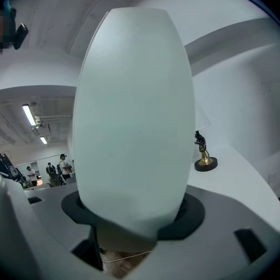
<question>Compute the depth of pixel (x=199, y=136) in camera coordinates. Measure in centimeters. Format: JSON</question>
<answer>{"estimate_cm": 41.5}</answer>
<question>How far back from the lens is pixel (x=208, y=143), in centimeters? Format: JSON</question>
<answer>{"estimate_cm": 54.3}</answer>
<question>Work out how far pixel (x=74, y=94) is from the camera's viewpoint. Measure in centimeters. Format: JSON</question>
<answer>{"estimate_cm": 107.4}</answer>
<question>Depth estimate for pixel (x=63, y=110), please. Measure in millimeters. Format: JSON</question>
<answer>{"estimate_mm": 2380}</answer>
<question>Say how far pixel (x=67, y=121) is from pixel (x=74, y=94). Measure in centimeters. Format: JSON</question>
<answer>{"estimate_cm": 295.8}</answer>
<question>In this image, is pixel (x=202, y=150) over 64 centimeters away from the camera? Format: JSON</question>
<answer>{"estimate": false}</answer>
